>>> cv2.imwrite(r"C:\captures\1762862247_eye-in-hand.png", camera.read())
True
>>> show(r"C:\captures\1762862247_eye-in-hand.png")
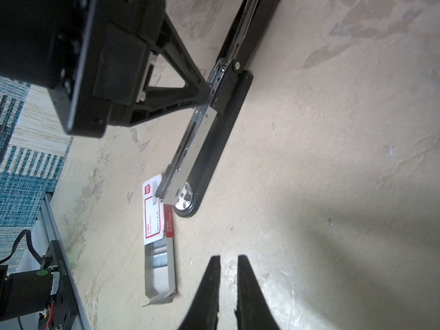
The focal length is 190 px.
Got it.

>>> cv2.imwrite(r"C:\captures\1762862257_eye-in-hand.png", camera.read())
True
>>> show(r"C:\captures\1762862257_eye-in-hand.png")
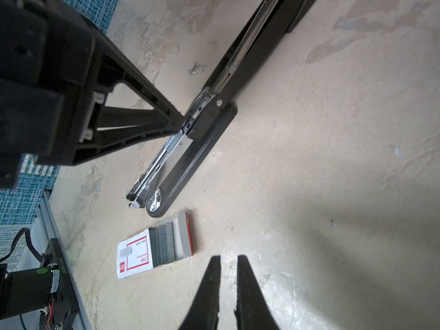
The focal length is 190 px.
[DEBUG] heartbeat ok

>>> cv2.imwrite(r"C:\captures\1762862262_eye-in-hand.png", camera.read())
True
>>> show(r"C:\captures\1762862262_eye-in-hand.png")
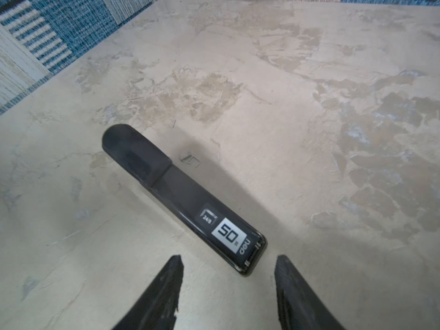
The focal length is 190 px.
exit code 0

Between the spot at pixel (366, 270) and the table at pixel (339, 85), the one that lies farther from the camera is the table at pixel (339, 85).
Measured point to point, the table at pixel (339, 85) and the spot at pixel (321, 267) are 19cm apart.
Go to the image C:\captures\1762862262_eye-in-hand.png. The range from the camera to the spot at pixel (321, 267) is 13cm.
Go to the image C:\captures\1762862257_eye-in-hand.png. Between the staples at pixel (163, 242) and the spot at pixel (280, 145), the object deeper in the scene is the staples at pixel (163, 242).
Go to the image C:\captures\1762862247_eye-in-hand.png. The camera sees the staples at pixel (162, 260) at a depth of 20cm.
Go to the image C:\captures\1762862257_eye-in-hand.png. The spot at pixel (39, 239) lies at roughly 51cm from the camera.
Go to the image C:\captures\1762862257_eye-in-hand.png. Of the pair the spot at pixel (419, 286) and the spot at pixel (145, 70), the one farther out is the spot at pixel (145, 70).
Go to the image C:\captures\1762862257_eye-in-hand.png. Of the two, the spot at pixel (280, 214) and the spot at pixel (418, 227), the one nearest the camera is the spot at pixel (418, 227).
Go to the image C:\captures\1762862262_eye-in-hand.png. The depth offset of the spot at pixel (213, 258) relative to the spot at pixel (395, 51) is -6cm.
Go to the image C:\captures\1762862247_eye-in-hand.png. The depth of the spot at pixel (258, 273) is 14cm.
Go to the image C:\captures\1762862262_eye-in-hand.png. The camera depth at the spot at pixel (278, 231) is 15cm.
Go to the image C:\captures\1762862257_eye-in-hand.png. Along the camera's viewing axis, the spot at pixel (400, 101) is 10cm out.
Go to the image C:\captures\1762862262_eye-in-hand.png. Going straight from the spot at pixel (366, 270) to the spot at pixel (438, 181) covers 9cm.
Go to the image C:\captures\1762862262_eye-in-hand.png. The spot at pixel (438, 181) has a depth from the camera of 14cm.
